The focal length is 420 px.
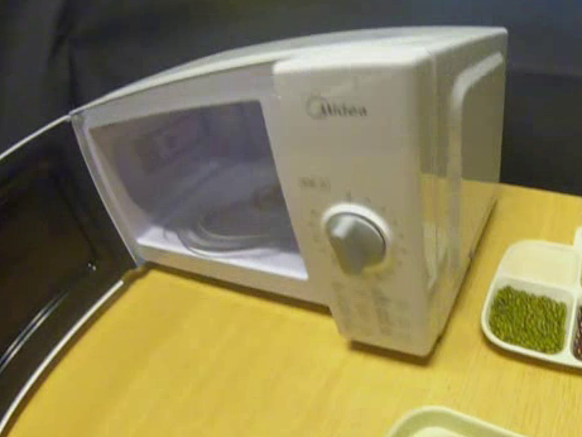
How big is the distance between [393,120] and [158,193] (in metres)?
0.354

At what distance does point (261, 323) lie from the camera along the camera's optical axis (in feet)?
1.169

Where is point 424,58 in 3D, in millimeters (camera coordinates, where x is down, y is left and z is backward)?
(-93, -57, -184)

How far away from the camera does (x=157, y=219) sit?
0.473 meters

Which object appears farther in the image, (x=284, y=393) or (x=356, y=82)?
(x=284, y=393)

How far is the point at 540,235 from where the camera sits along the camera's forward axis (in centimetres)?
38.9

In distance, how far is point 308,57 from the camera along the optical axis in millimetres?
211

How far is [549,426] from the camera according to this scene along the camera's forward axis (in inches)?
7.64

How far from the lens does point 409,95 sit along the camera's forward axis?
182 millimetres

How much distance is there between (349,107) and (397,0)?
0.528 m

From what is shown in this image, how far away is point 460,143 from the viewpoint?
248 millimetres

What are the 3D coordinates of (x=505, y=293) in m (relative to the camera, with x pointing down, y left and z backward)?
(0.069, -0.177, -0.300)

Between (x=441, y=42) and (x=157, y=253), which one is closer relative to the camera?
(x=441, y=42)

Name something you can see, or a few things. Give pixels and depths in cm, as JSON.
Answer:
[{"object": "microwave", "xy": [369, 162], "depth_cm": 20.6}]

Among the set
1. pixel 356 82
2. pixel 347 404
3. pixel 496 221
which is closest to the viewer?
pixel 356 82

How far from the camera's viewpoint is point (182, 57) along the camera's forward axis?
784 mm

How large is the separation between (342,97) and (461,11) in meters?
0.501

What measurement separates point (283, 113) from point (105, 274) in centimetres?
31.5
